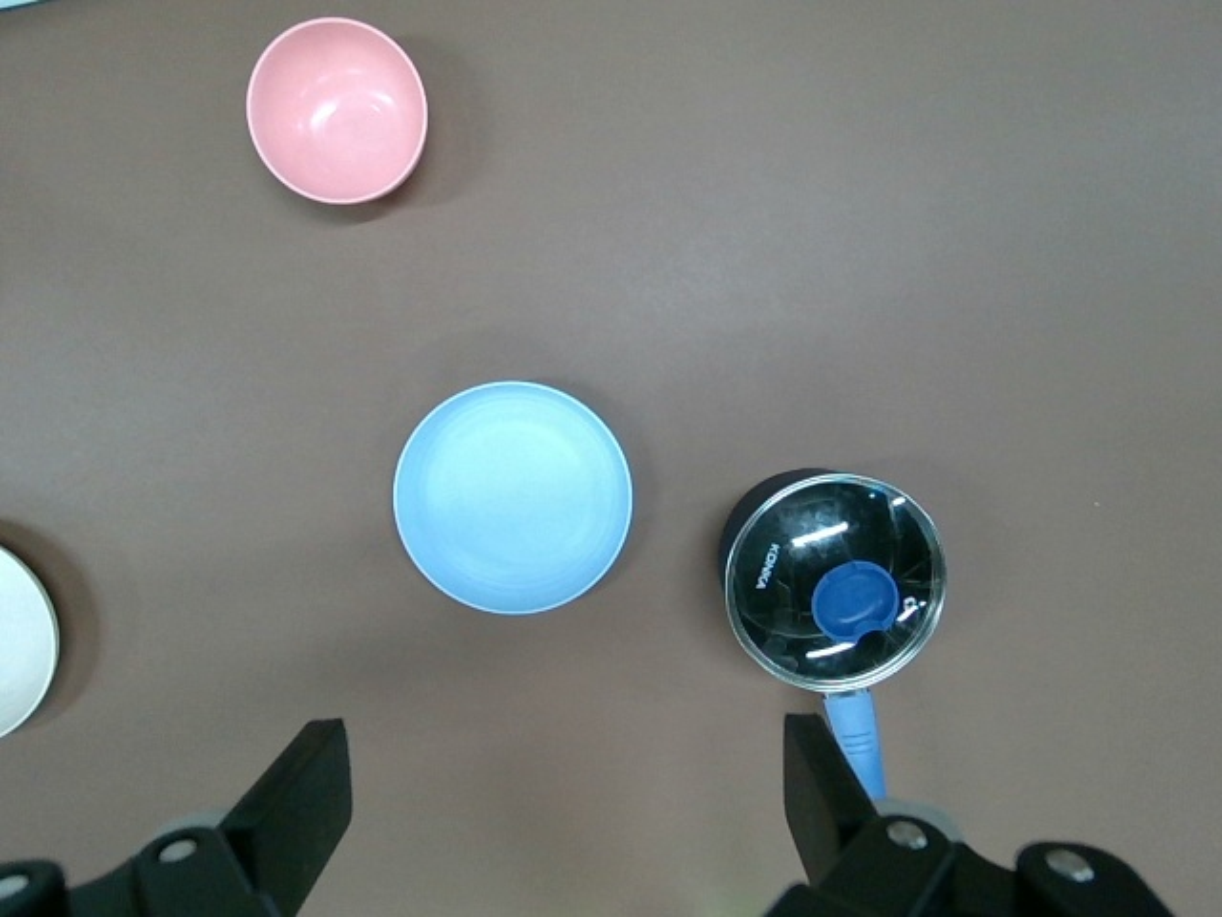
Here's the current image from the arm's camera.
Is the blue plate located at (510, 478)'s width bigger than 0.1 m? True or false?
true
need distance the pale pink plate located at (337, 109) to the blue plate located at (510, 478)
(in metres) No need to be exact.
0.33
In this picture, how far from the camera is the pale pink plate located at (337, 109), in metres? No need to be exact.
0.60
